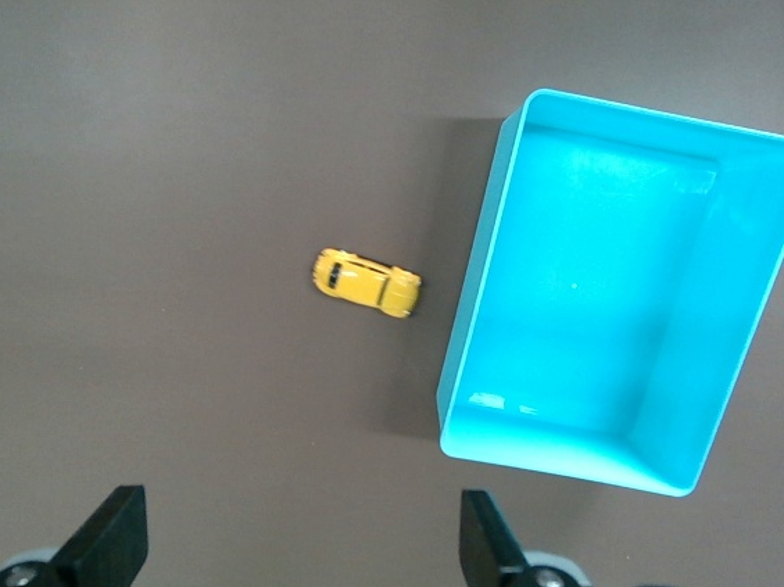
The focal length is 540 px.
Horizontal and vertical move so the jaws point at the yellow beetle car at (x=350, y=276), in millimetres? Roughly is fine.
21 millimetres to the right / 46 millimetres up
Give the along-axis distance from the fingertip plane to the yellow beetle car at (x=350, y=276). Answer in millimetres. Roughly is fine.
370 millimetres
